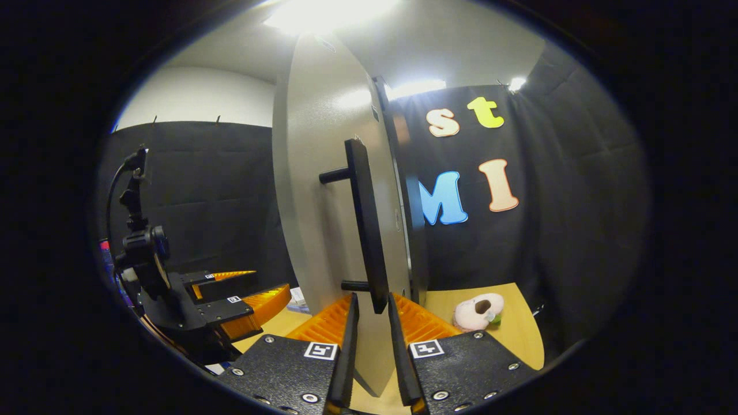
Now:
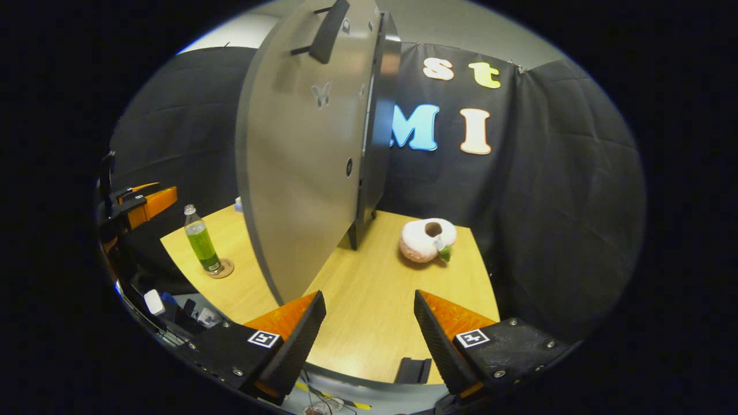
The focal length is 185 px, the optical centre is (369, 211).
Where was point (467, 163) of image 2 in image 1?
[500, 222]
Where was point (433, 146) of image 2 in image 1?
[464, 217]
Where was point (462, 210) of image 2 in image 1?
[504, 268]
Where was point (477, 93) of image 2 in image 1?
[487, 139]
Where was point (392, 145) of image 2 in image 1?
[425, 225]
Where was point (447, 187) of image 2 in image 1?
[486, 251]
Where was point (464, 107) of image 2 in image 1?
[481, 161]
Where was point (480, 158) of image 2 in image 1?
[510, 213]
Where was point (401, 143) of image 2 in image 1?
[433, 221]
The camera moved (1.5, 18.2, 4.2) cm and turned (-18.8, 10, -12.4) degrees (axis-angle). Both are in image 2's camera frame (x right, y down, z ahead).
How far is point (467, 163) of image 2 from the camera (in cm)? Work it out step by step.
Same point in image 1: (500, 222)
Lens distortion: too large to triangulate
Estimated depth: about 74.9 cm
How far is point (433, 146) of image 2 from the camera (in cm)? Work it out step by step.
Same point in image 1: (464, 217)
Lens distortion: too large to triangulate
Estimated depth: about 76.9 cm
